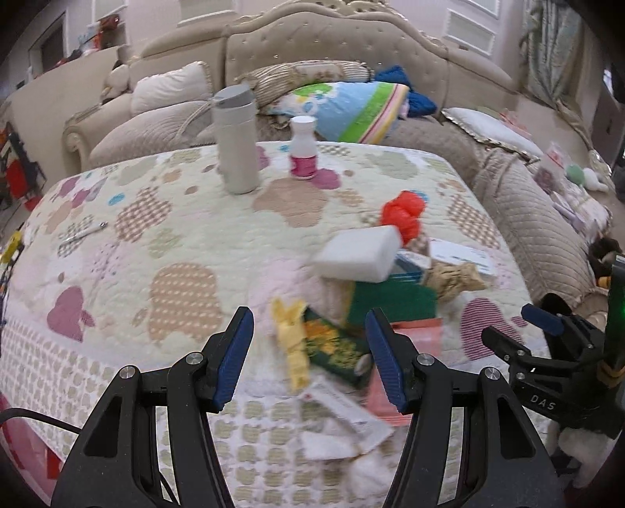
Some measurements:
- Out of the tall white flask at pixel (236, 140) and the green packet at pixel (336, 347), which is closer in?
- the green packet
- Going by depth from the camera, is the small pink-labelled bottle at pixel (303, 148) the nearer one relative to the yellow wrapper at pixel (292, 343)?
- no
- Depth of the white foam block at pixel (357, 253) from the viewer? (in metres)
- roughly 0.228 m
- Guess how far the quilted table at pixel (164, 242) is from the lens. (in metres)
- roughly 0.307 m
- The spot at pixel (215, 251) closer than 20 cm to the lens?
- no
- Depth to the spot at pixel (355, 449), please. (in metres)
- roughly 0.135 m
